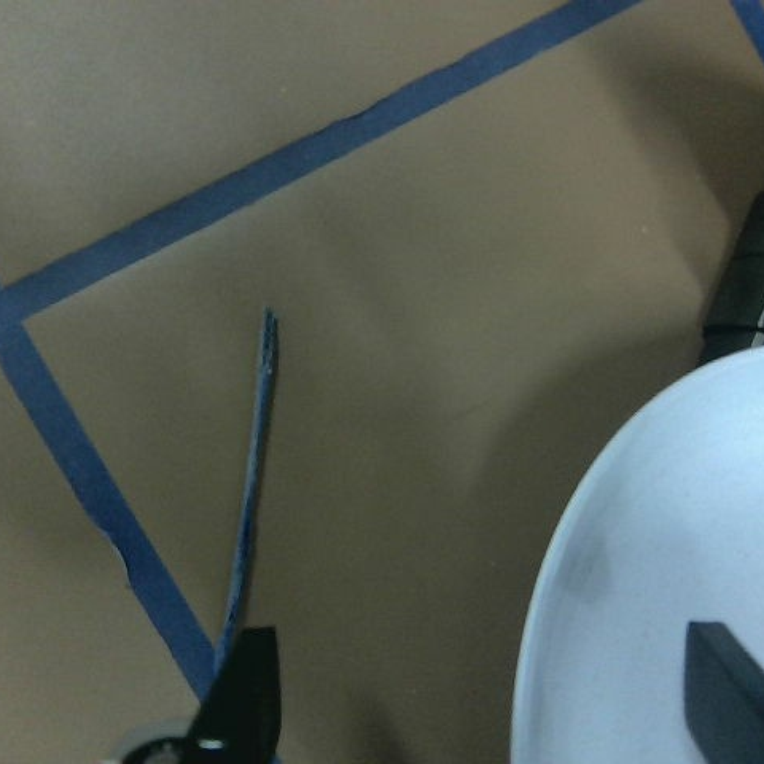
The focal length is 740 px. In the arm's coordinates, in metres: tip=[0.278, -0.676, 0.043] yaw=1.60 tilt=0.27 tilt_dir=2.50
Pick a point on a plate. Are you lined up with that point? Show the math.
Plate: pixel (750, 510)
Going straight down, the gripper lands at: (441, 611)
Gap right in the image: about 0.081 m
Gap up in the image: about 0.026 m
Image right, in the arm's axes = (cos(yaw), sin(yaw)) = (cos(1.60), sin(1.60)) = (-0.029, 1.000)
Image up, in the arm's axes = (-sin(yaw), cos(yaw)) = (-1.000, -0.029)
Move = gap right * image right + gap up * image up = 0.081 * (-0.029, 1.000) + 0.026 * (-1.000, -0.029) = (-0.028, 0.080) m
New position = tip + move = (0.278, -0.676) + (-0.028, 0.080) = (0.250, -0.596) m
Distance to move = sqrt((-0.028)^2 + 0.080^2) = 0.085 m
Lined up (within 0.02 m)? 0.085 >= 0.02, so no
